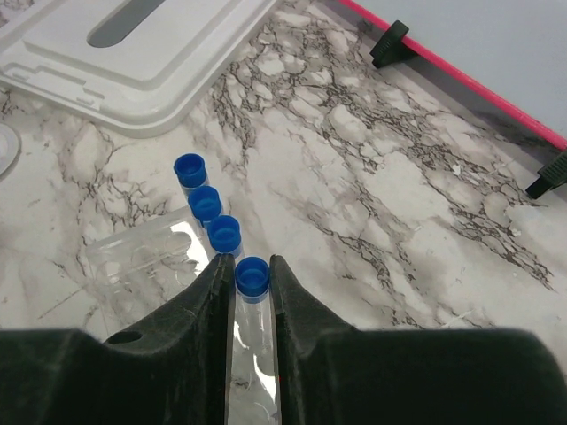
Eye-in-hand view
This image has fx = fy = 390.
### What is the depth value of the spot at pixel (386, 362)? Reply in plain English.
Around 3.2 cm.

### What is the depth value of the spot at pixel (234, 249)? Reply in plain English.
Around 14.8 cm.

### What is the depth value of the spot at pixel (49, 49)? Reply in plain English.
Around 32.3 cm.

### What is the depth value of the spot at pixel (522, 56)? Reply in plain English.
Around 25.5 cm.

